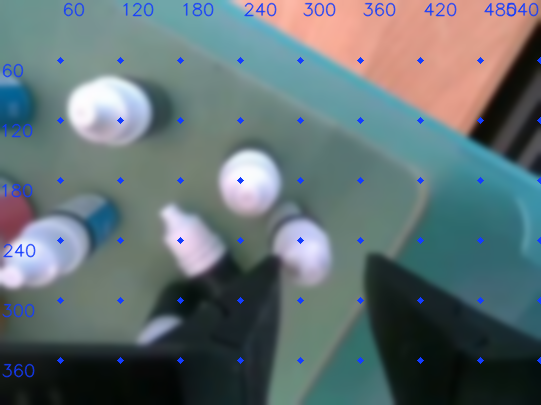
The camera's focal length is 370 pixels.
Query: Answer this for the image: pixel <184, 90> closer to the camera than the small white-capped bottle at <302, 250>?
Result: No
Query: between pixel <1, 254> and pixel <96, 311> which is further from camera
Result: Pixel <96, 311>
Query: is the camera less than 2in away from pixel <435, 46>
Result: No
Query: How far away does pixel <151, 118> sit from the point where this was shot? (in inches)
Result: Approx. 4.3in
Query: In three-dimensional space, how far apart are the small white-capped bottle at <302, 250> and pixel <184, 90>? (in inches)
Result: Approx. 2.7in
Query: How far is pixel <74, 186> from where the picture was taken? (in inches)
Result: Approx. 5.3in
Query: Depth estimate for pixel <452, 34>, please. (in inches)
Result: Approx. 5.1in
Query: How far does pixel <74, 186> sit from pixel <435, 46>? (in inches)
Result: Approx. 5.5in
